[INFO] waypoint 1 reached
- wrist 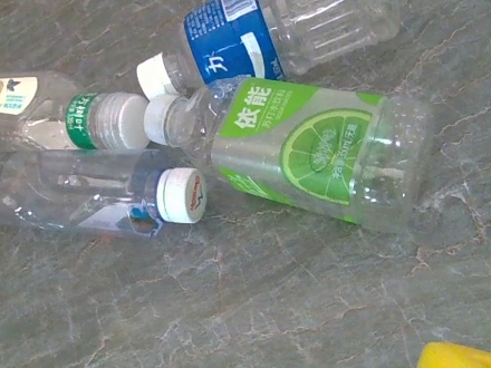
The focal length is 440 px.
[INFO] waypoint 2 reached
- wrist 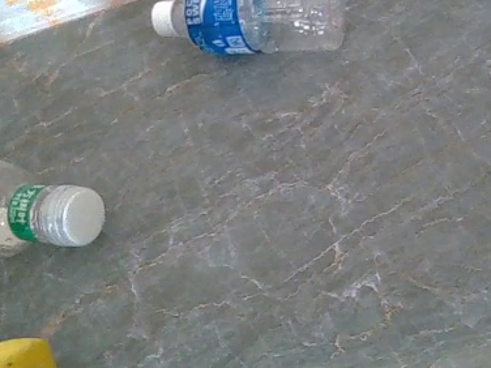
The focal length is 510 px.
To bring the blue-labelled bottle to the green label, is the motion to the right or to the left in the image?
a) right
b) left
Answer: b
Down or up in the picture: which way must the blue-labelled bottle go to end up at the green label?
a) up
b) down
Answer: b
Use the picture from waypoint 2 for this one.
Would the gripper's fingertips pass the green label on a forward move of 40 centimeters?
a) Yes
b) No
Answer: a
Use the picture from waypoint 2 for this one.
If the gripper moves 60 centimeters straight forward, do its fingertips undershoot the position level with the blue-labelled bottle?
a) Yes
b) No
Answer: b
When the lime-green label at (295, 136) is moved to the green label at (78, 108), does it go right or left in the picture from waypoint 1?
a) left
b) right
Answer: a
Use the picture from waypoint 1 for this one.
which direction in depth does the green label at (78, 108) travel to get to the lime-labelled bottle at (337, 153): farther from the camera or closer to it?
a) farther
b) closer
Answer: b
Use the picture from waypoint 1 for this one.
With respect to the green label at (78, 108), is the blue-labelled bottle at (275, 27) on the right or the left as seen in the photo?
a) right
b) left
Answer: a
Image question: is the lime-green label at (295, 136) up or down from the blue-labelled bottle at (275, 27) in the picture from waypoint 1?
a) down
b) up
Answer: a
